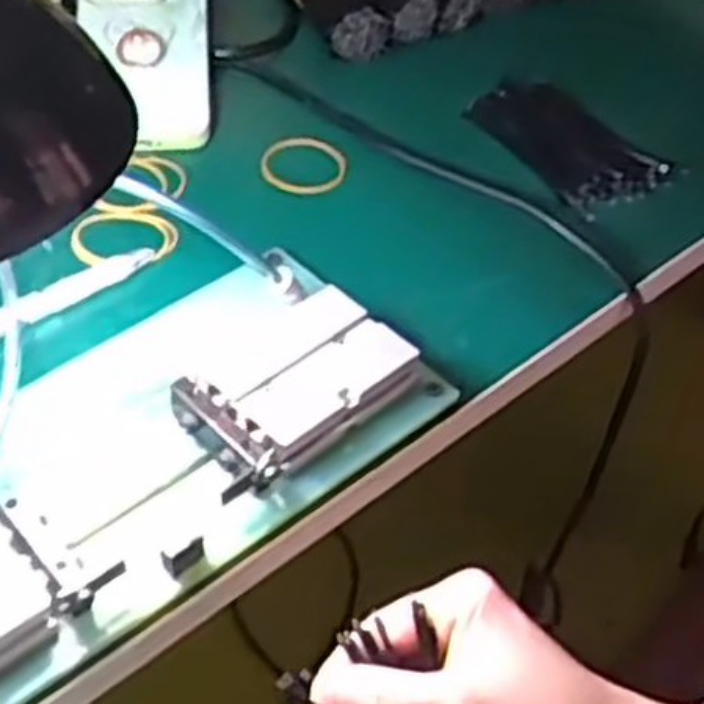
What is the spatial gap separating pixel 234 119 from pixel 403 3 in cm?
12.5

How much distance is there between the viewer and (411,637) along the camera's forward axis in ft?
1.373

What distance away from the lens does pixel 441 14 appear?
672mm

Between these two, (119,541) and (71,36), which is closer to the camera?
(71,36)

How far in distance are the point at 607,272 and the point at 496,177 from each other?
8.7 cm

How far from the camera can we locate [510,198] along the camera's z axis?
0.568 metres

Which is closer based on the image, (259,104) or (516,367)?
(516,367)

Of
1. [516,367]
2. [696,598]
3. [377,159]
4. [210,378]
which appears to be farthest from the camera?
[696,598]

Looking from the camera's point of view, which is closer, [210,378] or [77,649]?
[77,649]

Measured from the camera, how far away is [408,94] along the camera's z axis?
2.122ft

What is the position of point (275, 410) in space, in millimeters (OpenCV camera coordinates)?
(-30, 23, 443)

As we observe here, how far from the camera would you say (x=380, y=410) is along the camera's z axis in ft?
1.521

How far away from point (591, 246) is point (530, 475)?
689 millimetres

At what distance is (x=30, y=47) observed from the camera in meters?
0.322

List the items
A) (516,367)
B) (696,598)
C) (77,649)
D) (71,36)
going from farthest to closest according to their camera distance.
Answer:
(696,598) > (516,367) > (77,649) > (71,36)

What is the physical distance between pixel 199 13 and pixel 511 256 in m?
0.238

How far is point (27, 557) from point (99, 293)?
16.0cm

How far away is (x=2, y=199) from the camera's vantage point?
1.099 feet

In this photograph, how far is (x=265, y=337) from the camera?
468 mm

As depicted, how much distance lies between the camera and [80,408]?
450 mm

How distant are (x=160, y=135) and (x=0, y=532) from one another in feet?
0.856

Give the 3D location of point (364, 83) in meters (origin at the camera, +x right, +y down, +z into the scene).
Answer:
(0.007, -0.153, 0.650)

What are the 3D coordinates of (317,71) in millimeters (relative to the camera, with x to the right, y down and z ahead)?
(-20, -160, 648)
